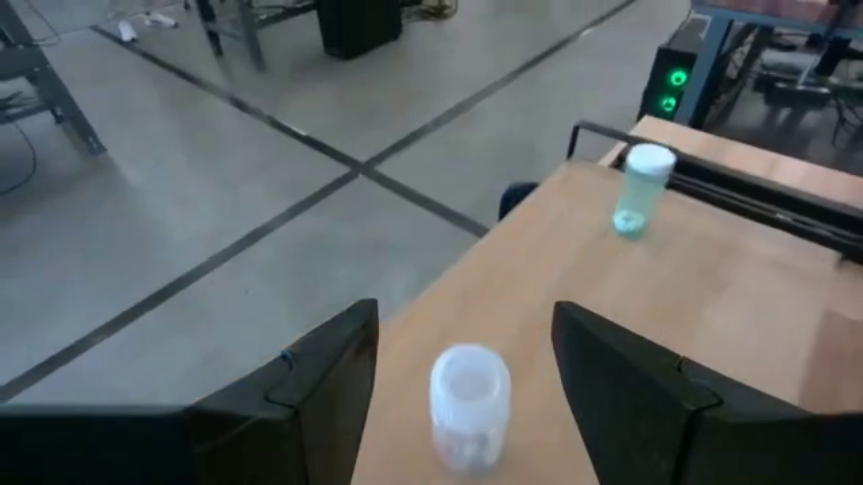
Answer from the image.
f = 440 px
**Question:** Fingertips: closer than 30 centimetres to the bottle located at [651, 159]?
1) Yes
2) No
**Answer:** 1

